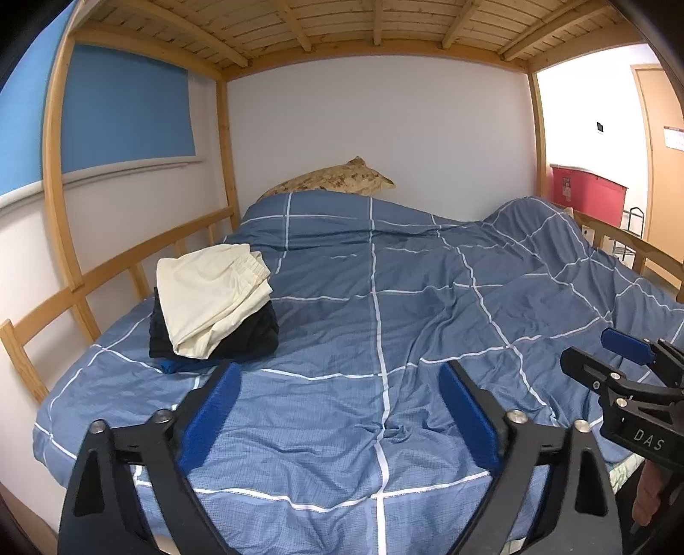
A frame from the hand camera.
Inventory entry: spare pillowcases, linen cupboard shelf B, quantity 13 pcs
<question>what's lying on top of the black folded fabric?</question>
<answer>A cream-coloured folded cloth is on top of it.</answer>
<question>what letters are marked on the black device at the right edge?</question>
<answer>DAS</answer>
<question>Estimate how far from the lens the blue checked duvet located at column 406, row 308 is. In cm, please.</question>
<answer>62.2</answer>
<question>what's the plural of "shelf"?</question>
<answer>shelves</answer>
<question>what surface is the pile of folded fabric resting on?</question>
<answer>It's resting on a bed with a blue cover.</answer>
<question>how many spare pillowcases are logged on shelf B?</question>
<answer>There are 13 pcs logged.</answer>
